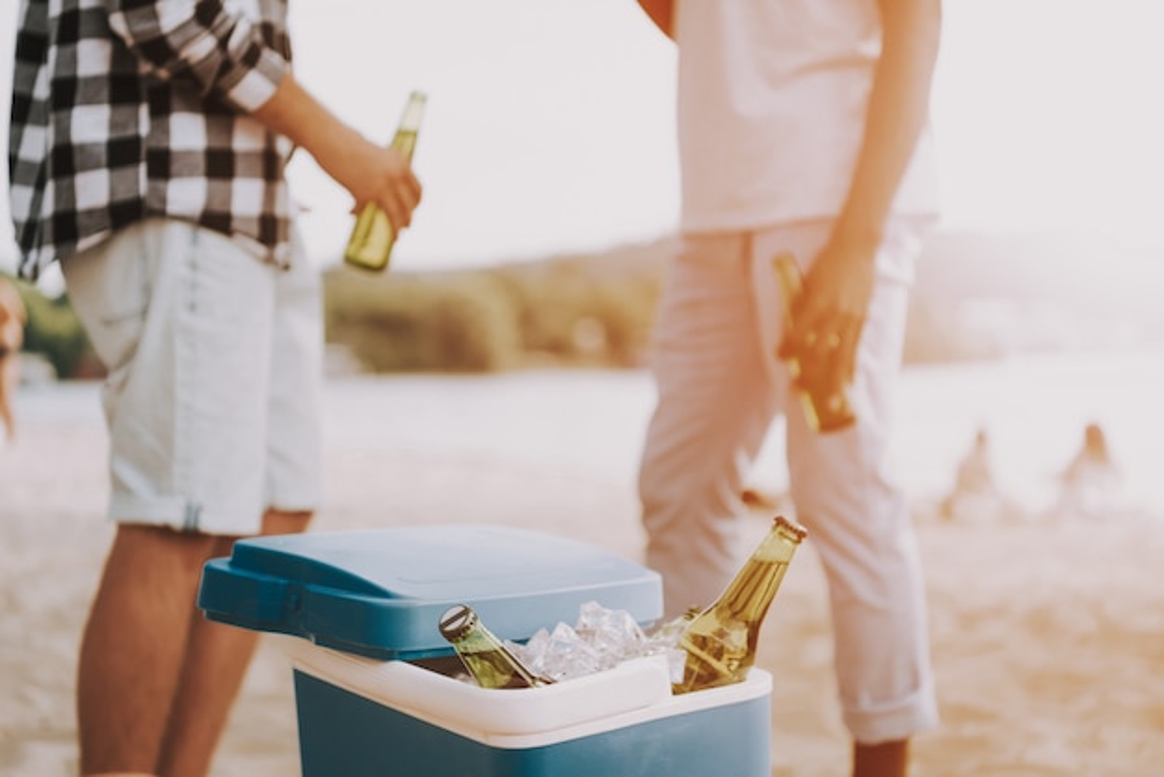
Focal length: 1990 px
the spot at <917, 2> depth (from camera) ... 2.3 metres
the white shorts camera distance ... 2.2 metres
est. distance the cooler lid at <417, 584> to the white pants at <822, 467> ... 0.7 metres
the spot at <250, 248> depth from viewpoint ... 2.3 metres
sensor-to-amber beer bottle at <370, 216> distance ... 2.4 metres
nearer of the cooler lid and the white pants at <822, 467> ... The cooler lid
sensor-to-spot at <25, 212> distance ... 2.3 metres
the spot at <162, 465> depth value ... 2.2 metres
